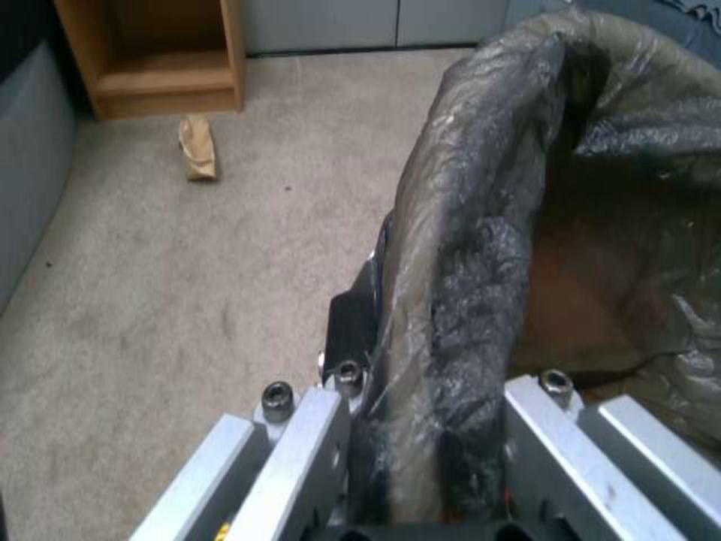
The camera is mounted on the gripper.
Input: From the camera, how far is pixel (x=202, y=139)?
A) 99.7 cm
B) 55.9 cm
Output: A
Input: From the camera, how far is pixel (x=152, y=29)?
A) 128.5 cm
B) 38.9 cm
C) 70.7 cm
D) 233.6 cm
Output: A
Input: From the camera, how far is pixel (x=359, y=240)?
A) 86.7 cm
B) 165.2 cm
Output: A
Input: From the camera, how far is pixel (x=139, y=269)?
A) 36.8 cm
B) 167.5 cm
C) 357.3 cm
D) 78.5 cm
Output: D
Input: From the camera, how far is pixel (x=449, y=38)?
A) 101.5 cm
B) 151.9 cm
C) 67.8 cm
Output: B
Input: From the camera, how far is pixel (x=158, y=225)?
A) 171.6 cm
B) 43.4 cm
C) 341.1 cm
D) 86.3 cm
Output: D
